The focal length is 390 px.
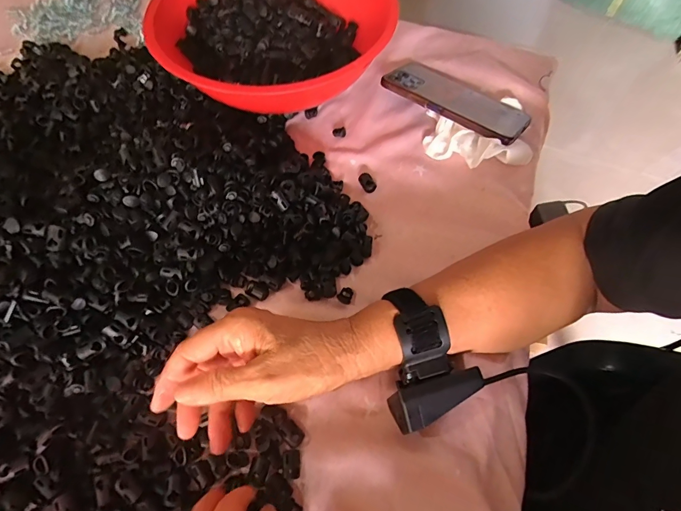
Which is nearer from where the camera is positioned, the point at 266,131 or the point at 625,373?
the point at 625,373

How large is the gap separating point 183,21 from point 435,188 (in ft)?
1.082

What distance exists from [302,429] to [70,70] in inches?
18.48

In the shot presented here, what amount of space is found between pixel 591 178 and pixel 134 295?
1176mm

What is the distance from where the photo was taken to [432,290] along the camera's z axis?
0.952ft

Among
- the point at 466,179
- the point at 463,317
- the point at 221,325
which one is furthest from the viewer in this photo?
the point at 466,179

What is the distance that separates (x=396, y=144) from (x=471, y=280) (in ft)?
0.677

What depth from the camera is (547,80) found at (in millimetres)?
485

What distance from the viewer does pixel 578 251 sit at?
0.296 metres

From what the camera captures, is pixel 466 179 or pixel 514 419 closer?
pixel 514 419

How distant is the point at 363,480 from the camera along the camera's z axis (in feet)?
0.937

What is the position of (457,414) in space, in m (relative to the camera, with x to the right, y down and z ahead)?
(0.093, 0.126, 0.301)

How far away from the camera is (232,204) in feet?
1.154

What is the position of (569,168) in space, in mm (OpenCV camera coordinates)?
(644, -245, 1078)

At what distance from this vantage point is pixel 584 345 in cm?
37.0

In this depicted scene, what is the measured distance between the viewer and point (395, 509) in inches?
10.88

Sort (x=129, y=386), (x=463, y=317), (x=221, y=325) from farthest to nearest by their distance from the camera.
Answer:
(x=129, y=386) → (x=463, y=317) → (x=221, y=325)

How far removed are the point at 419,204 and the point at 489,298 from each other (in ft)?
0.459

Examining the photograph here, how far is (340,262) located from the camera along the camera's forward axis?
1.187ft

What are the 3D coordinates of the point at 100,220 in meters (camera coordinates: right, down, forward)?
(-0.193, -0.028, 0.326)

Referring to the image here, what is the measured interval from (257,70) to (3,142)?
0.265 metres

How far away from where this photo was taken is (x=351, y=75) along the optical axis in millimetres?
383

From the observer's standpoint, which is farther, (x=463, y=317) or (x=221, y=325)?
(x=463, y=317)
